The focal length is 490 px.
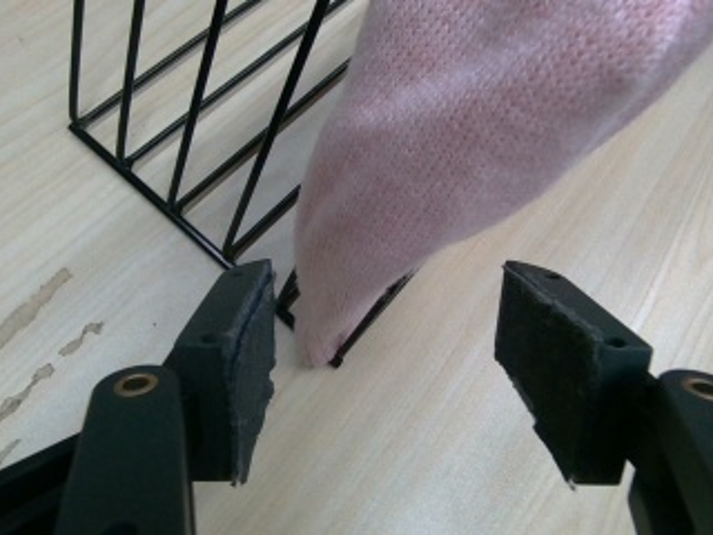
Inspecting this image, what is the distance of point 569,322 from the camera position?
7.9 centimetres

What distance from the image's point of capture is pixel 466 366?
20.9 cm

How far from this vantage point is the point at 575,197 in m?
0.248

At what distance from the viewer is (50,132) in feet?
0.714

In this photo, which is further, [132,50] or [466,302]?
[466,302]

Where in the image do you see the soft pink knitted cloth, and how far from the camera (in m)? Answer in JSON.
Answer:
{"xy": [473, 123], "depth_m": 0.083}

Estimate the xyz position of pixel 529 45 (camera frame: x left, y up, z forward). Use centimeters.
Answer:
(-2.7, 3.4, 7.5)

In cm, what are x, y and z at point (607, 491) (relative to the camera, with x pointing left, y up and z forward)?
(-10.3, -9.2, 20.0)

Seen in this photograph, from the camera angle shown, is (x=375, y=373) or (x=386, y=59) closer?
(x=386, y=59)

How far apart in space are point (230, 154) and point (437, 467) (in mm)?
166

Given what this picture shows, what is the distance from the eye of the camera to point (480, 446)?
7.83 inches

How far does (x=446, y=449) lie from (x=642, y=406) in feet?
0.445

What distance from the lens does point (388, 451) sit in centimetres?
19.3

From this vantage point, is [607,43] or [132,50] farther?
[132,50]

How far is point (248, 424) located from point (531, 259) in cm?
18.3

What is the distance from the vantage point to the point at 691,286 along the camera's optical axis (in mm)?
239

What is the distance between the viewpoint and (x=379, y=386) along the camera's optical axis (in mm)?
201

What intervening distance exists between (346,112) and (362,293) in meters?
0.046
